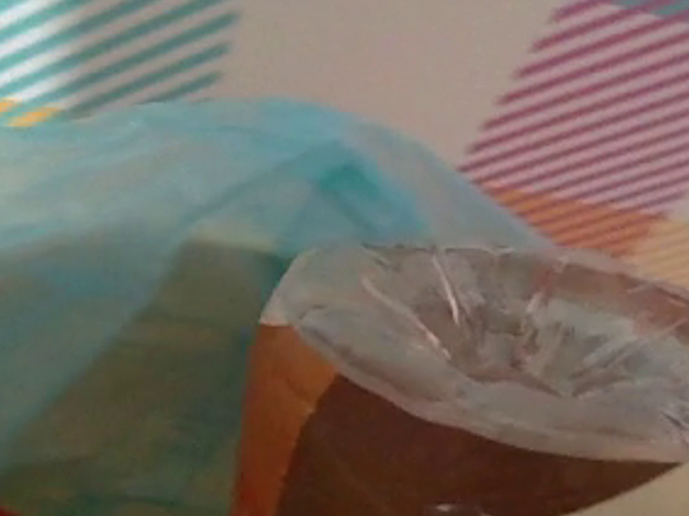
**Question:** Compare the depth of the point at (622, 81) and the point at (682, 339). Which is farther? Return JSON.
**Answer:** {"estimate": "point at (622, 81)"}

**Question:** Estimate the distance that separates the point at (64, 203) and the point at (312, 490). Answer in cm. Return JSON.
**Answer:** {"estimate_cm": 5.2}

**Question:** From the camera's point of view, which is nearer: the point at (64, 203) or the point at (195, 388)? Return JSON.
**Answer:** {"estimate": "point at (64, 203)"}

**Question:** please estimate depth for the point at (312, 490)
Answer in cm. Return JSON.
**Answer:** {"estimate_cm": 8.8}

